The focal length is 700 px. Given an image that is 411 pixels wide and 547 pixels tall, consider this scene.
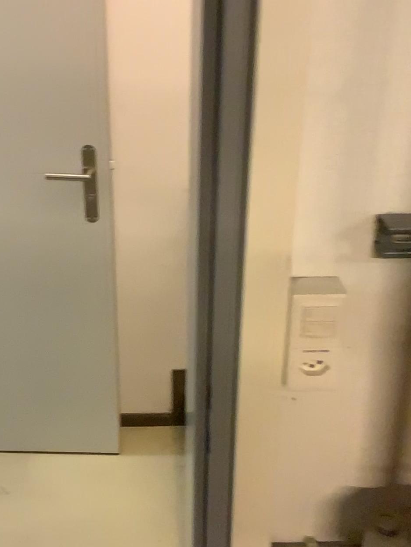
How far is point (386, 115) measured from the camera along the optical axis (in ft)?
2.71

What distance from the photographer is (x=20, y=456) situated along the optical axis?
240cm

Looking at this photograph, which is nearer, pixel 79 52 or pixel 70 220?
pixel 79 52

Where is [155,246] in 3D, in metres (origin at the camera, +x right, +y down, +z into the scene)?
(-0.17, -0.09, 2.34)

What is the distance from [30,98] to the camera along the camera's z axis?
1971 mm

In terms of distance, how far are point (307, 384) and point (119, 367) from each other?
1625 millimetres

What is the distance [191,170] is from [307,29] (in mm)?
935

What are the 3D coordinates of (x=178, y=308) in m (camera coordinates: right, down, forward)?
(-0.09, 0.12, 2.44)

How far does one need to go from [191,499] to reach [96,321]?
4.09 feet

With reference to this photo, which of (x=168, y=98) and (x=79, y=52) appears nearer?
(x=79, y=52)

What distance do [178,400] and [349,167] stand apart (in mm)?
1820

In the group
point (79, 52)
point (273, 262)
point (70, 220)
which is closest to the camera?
point (273, 262)

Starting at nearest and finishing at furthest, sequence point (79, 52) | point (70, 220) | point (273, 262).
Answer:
point (273, 262) < point (79, 52) < point (70, 220)

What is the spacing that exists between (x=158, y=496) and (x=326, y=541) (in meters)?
1.26

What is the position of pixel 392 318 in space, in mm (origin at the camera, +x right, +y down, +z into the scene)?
(243, 59, 927)

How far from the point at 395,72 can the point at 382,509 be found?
0.63m

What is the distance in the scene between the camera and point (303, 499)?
103 cm

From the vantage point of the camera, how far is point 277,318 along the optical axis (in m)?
0.87

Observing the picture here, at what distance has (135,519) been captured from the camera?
2131 mm

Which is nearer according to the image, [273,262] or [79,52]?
[273,262]

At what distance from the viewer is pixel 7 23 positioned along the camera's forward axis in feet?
6.21

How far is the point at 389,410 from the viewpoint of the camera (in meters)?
0.98

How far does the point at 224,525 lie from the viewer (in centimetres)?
100
